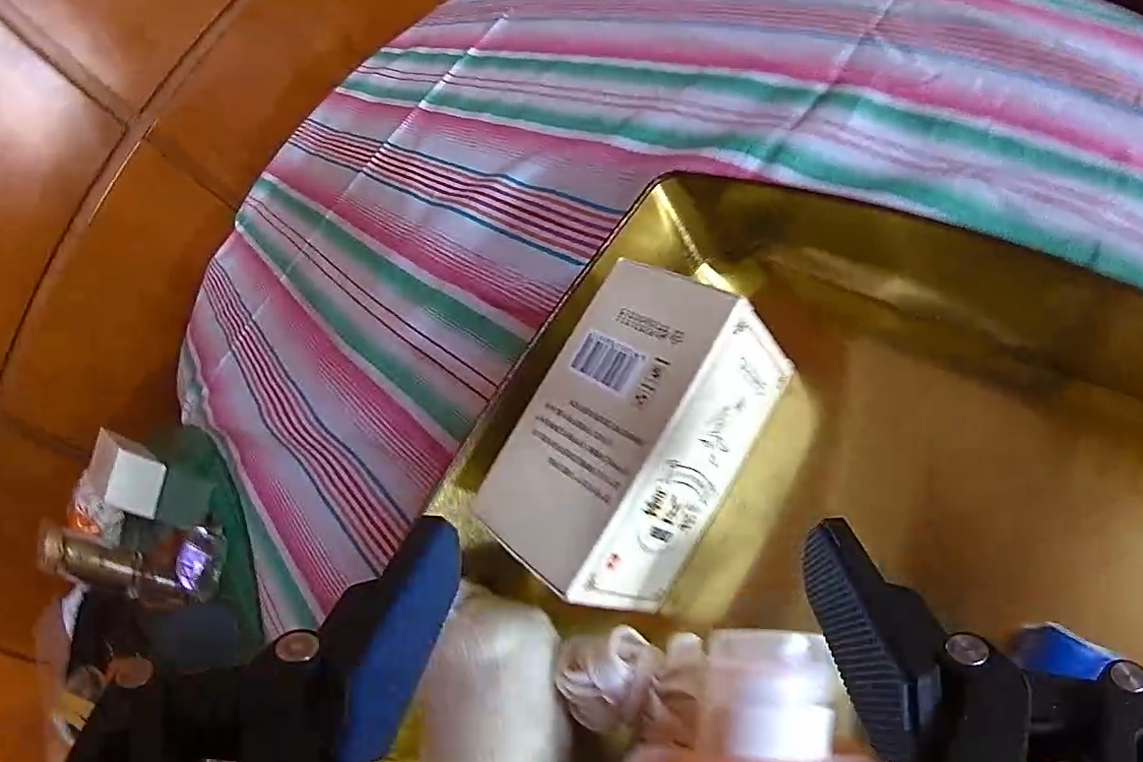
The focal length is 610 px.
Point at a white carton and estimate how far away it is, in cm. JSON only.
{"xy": [635, 435], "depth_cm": 16.5}
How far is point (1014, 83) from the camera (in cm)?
21.8
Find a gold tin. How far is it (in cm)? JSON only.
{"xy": [1078, 307], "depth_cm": 14.2}
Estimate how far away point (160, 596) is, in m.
0.346
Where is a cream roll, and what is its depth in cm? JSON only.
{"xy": [492, 701], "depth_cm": 16.1}
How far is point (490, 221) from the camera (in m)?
0.328
